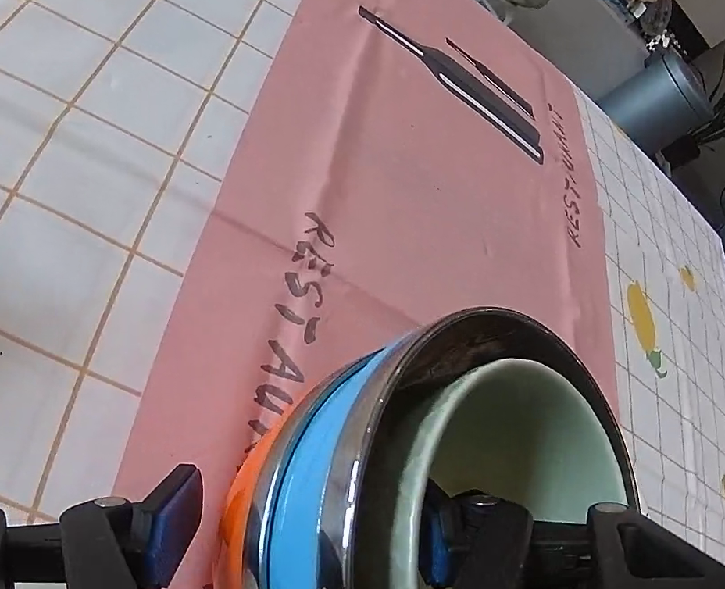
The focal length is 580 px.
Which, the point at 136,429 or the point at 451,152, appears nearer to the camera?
the point at 136,429

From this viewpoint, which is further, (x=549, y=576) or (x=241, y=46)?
(x=241, y=46)

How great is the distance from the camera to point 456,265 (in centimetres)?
30.6

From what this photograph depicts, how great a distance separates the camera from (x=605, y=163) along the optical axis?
0.533m

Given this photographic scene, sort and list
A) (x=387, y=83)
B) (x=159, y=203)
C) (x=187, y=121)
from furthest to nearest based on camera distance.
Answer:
1. (x=387, y=83)
2. (x=187, y=121)
3. (x=159, y=203)

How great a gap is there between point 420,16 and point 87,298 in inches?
13.62

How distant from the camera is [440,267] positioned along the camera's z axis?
0.297 meters

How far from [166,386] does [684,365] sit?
1.549ft

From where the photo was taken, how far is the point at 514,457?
17.5cm

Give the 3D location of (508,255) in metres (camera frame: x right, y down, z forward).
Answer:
(0.088, -0.024, 0.344)

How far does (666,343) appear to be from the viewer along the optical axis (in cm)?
46.5

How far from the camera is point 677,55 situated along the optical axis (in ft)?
5.118

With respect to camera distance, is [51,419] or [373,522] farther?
[51,419]

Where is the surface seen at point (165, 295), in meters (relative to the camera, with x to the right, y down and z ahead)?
(-0.069, 0.000, 0.196)

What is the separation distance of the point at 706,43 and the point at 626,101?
0.590 meters

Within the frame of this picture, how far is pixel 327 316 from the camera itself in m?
0.237

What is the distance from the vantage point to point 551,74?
0.547 meters

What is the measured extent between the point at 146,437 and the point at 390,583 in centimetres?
10.6

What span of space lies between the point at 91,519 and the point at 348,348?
155 millimetres

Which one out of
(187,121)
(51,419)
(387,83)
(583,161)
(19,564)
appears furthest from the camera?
(583,161)

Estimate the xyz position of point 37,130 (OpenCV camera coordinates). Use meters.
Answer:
(-0.119, -0.064, 0.188)

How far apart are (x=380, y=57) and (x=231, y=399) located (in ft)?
0.810

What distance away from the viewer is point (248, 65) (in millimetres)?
271
